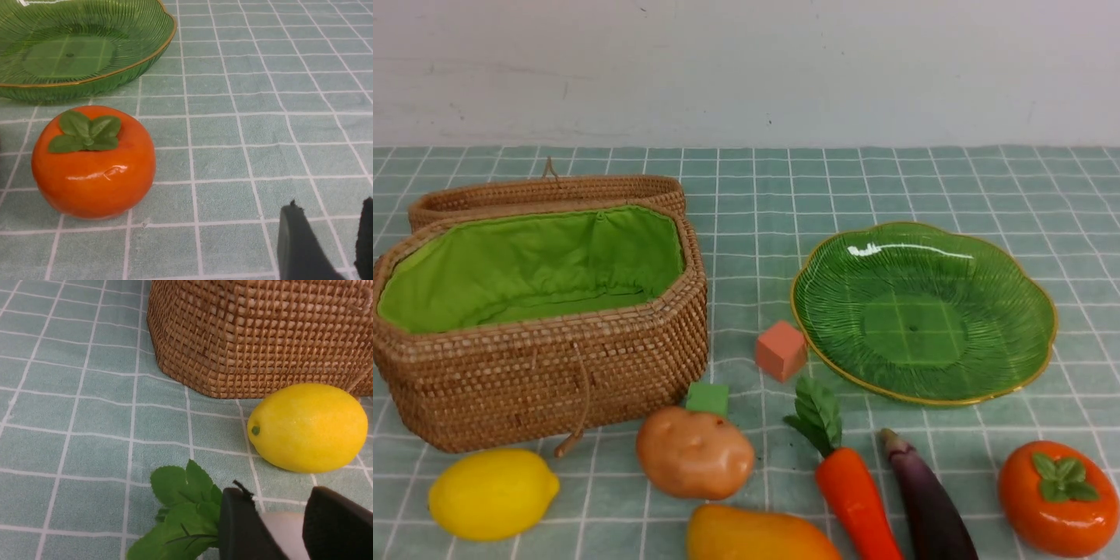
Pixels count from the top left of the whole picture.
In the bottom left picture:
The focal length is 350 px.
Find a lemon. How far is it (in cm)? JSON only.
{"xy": [307, 428], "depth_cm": 22.9}
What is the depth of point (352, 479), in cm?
27.7
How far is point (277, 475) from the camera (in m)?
0.27
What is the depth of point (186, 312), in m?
0.29
